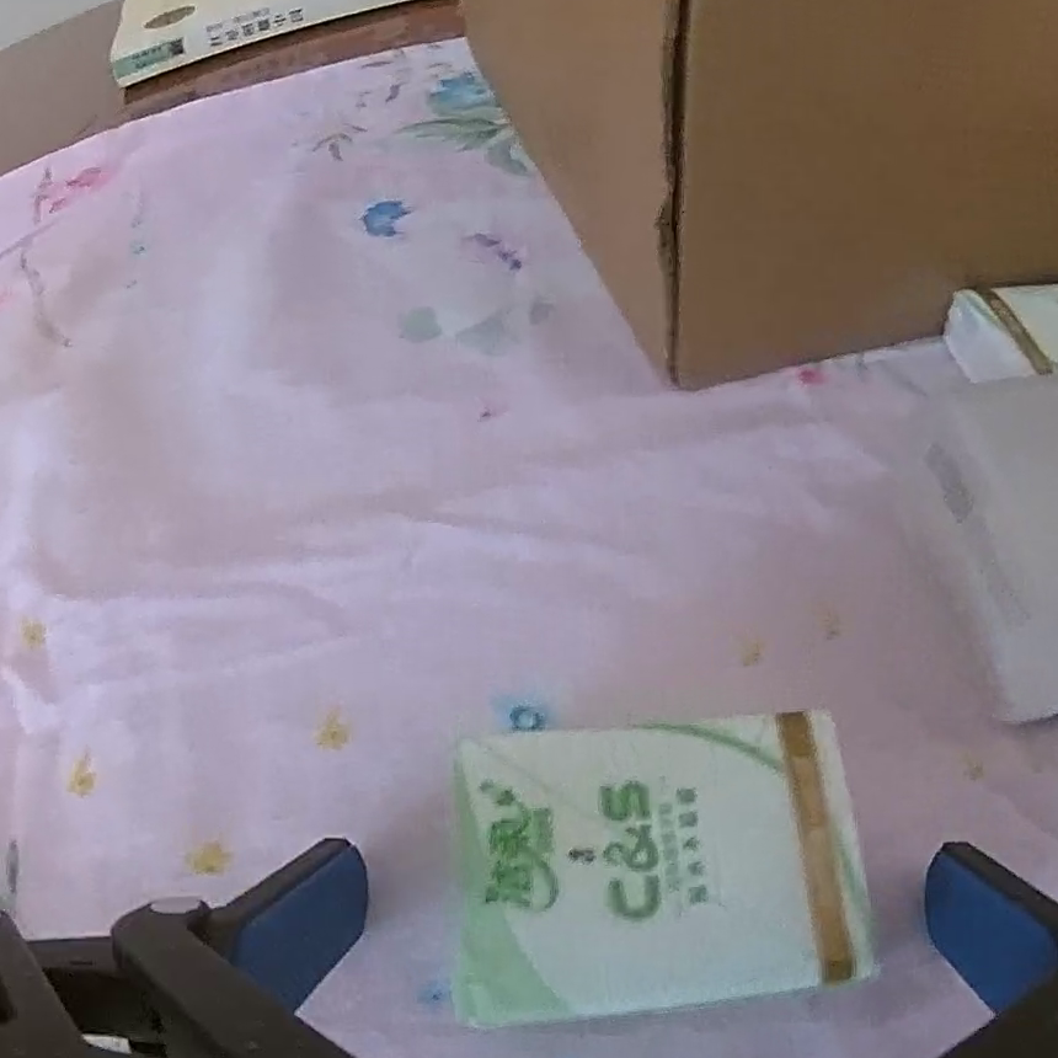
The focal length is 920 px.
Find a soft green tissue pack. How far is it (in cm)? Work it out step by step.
Position in the image: (656, 864)
Endpoints: (460, 883), (857, 850)
Size in pixels = √((857 − 460)² + (883 − 850)²) = 398 px
Real size ≈ 6.1 cm
Distance from the camera = focal length × real size ÷ size in pixels = 920 × 6.1 ÷ 398 = 14.1 cm
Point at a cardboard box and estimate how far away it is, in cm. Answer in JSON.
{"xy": [819, 70], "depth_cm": 14.3}
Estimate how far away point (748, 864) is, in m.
0.136
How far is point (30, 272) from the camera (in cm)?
24.0
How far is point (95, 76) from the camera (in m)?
0.344
